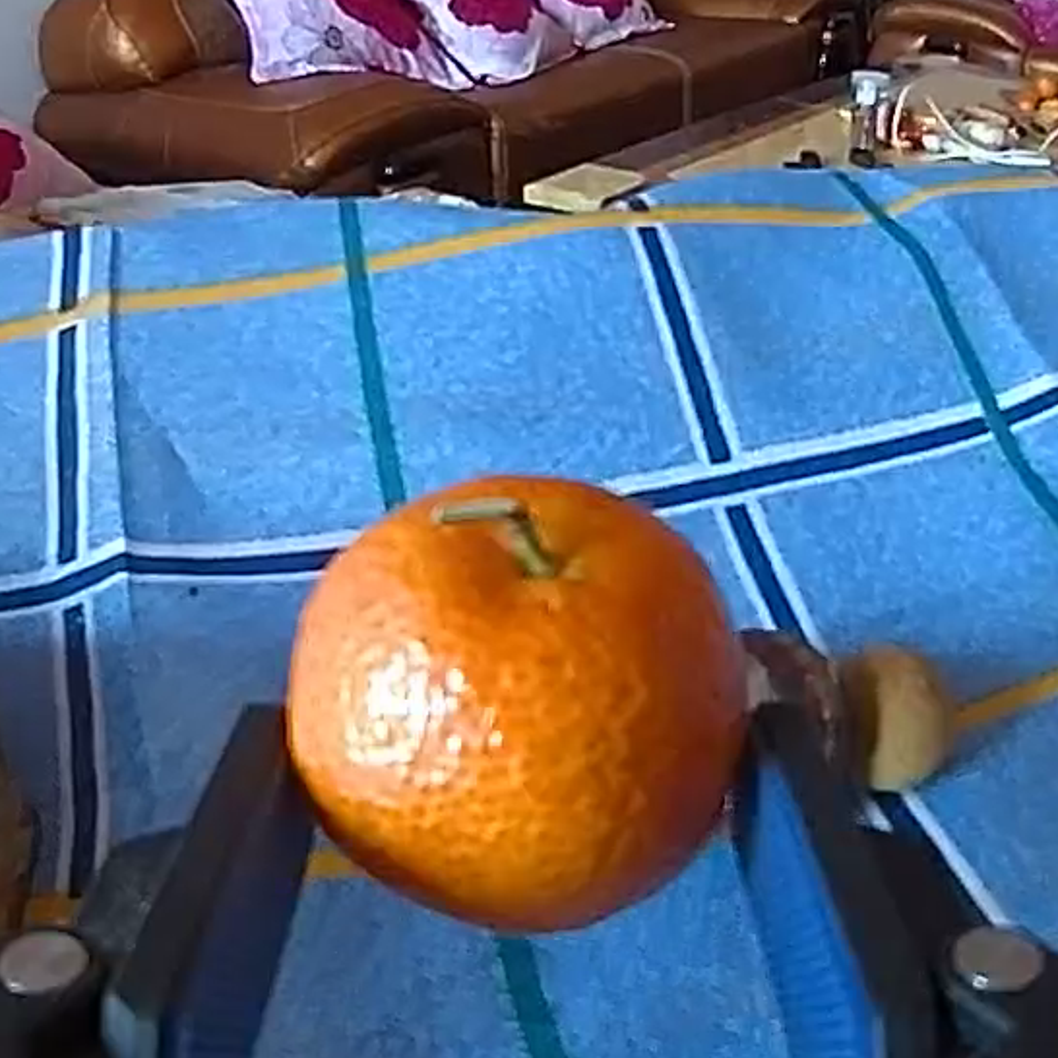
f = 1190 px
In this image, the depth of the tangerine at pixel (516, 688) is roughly 0.097 m.
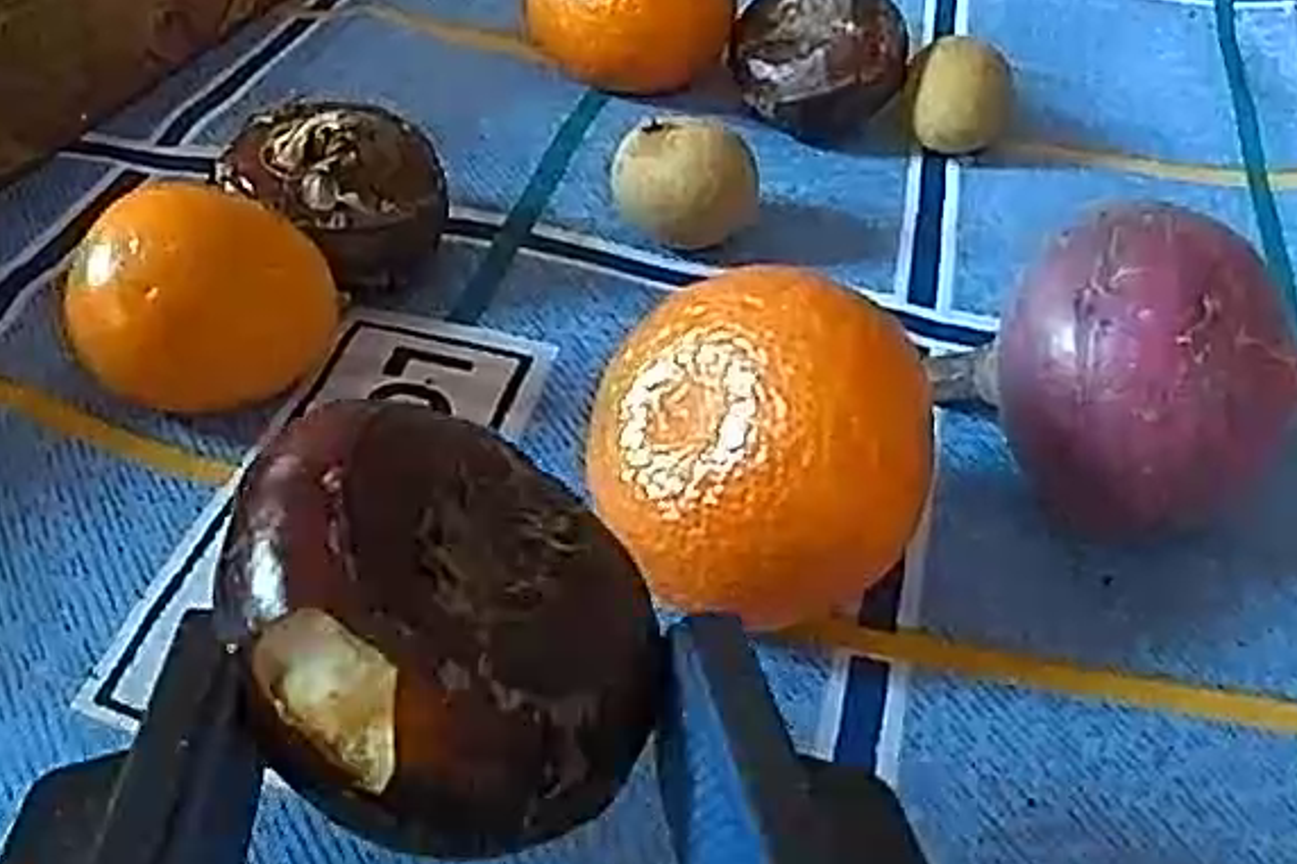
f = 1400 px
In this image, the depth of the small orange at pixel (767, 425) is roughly 0.168 m.
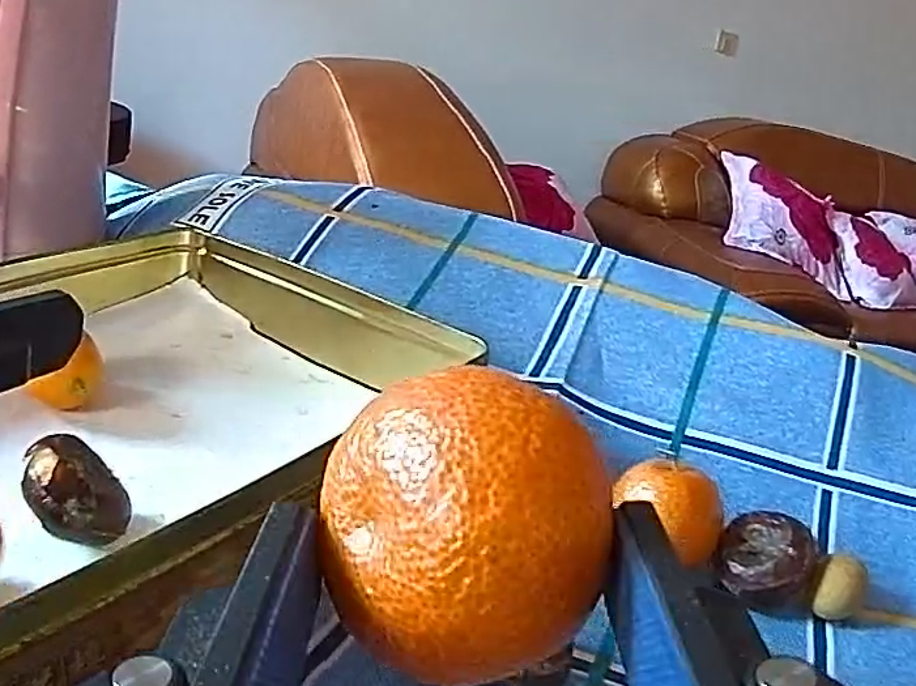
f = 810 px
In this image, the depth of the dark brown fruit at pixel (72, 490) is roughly 0.223 m.
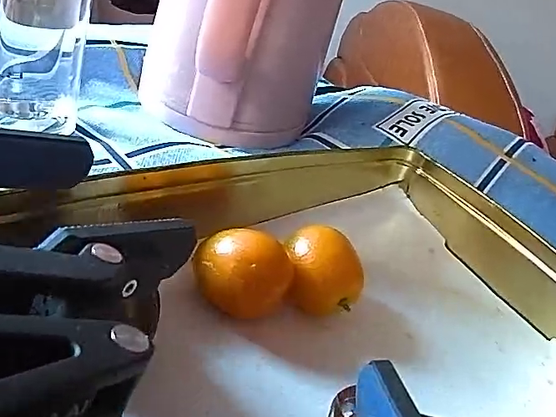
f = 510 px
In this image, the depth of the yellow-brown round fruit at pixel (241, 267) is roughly 0.198 m.
